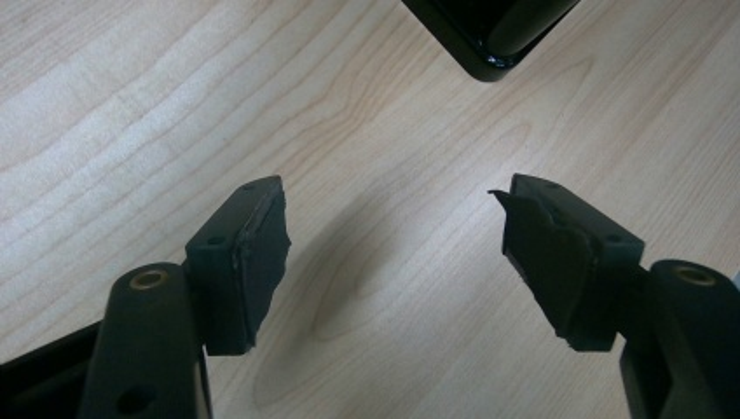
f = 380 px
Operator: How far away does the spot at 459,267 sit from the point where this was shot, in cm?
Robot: 15.3
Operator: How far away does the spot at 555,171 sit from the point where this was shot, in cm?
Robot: 16.7
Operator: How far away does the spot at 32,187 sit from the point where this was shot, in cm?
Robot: 12.4
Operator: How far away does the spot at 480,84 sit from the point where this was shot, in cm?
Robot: 16.3
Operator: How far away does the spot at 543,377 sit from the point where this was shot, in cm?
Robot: 15.6
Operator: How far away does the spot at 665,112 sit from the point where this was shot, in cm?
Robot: 18.3
